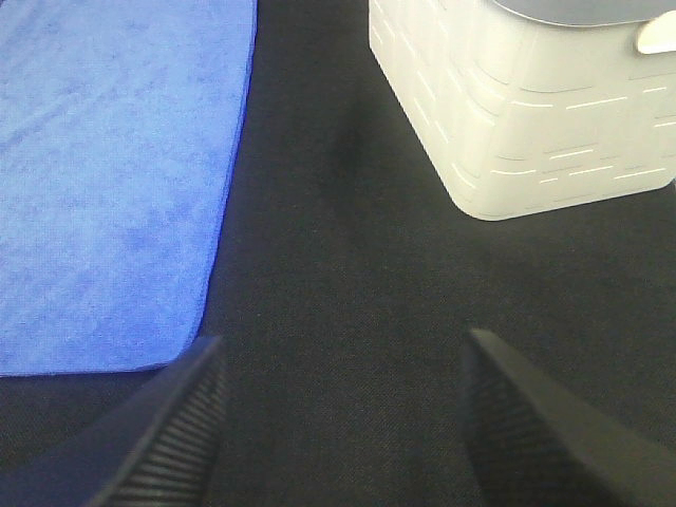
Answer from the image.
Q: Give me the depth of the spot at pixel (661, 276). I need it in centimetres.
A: 35.0 centimetres
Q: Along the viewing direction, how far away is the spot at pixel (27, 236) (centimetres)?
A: 36.3 centimetres
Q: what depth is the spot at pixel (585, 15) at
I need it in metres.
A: 0.248 metres
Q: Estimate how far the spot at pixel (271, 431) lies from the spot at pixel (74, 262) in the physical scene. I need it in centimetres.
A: 17.3 centimetres
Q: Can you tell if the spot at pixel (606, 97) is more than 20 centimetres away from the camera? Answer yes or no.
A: yes
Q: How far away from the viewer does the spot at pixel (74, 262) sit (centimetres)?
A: 34.9 centimetres
